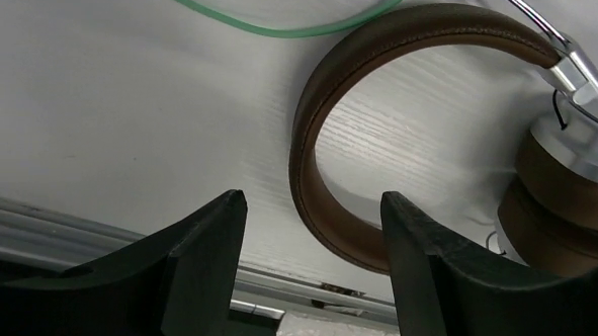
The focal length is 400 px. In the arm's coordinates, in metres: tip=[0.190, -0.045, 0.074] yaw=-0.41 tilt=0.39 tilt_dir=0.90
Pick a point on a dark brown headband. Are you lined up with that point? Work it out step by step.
Dark brown headband: at (399, 32)
Where the gripper would land: (305, 151)
Error right in the picture ≈ 0.038 m
Error up in the picture ≈ 0.053 m
Picture right, in the arm's axes = (cos(yaw), sin(yaw)) = (cos(-0.41), sin(-0.41)) = (0.917, -0.399)
Picture up, in the arm's axes = (-sin(yaw), cos(yaw)) = (0.399, 0.917)
Move = error right × picture right + error up × picture up = 0.038 × (0.917, -0.399) + 0.053 × (0.399, 0.917) = (0.056, 0.033) m
Goal = tip + move = (0.190, -0.045) + (0.056, 0.033) = (0.246, -0.012) m
Distance to move = √(0.056² + 0.033²) = 0.065 m
Lined up (within 0.02 m)? 0.065 ≥ 0.02, so no
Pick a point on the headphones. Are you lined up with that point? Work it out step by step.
Headphones: at (572, 214)
Where the gripper would land: (305, 151)
Error right in the picture ≈ 0.120 m
Error up in the picture ≈ -0.026 m
Picture right, in the arm's axes = (cos(yaw), sin(yaw)) = (cos(-0.41), sin(-0.41)) = (0.917, -0.399)
Picture up, in the arm's axes = (-sin(yaw), cos(yaw)) = (0.399, 0.917)
Move = error right × picture right + error up × picture up = 0.120 × (0.917, -0.399) + (-0.026) × (0.399, 0.917) = (0.100, -0.072) m
Goal = tip + move = (0.190, -0.045) + (0.100, -0.072) = (0.290, -0.117) m
Distance to move = √(0.100² + (-0.072)²) = 0.123 m
Lined up (within 0.02 m)? 0.123 ≥ 0.02, so no
